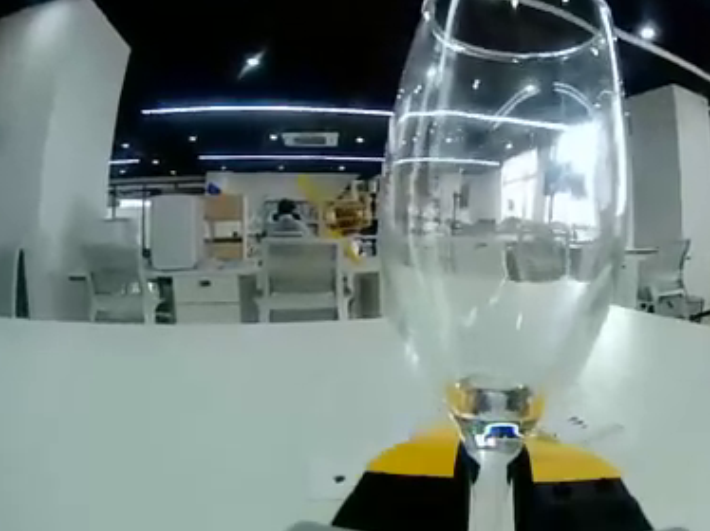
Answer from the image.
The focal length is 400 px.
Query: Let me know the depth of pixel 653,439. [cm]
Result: 26.4cm
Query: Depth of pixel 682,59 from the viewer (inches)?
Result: 99.1in
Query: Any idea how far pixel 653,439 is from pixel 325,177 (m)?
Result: 5.655m
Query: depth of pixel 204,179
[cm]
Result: 558.0cm
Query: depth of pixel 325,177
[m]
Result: 5.692m
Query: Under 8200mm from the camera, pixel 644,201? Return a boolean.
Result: true
